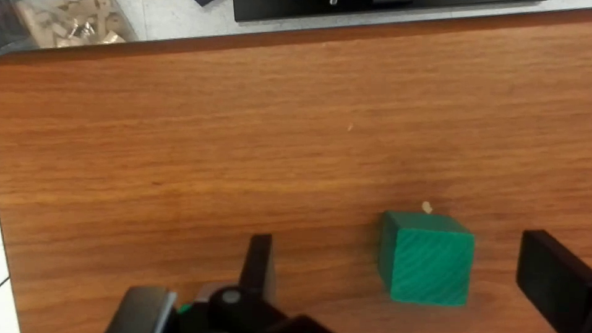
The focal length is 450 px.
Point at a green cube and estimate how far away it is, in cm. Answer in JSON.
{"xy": [427, 243], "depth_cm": 17.1}
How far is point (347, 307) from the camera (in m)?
0.21
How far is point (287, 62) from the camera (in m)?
0.19
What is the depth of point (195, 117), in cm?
19.5
